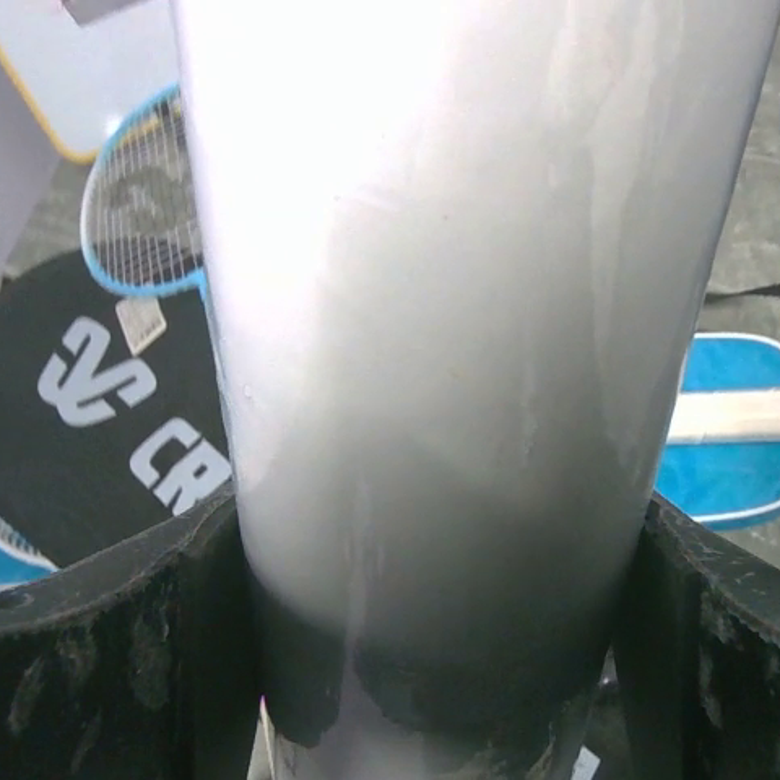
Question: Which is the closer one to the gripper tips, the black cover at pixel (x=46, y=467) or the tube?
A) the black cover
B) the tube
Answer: B)

